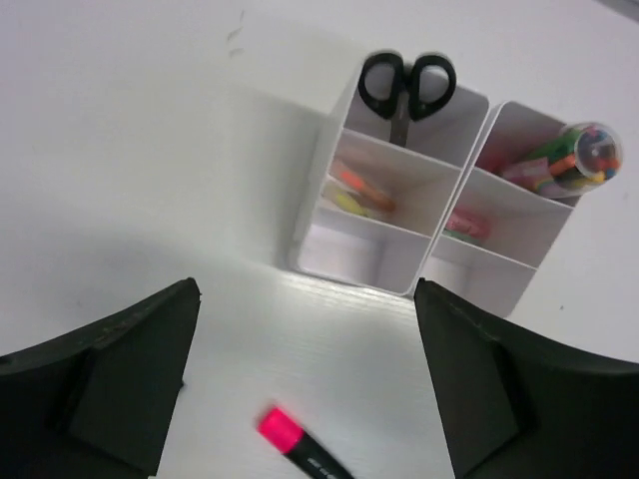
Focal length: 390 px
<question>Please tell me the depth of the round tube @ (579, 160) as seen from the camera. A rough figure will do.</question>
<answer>Maybe 25 centimetres.</answer>
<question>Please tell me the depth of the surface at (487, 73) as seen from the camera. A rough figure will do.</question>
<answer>Maybe 42 centimetres.</answer>
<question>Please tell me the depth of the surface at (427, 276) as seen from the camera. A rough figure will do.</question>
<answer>Maybe 39 centimetres.</answer>
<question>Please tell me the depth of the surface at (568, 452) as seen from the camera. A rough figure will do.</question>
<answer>Maybe 6 centimetres.</answer>
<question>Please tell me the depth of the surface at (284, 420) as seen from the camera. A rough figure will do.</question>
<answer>Maybe 35 centimetres.</answer>
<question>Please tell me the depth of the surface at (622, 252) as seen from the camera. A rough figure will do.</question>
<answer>Maybe 45 centimetres.</answer>
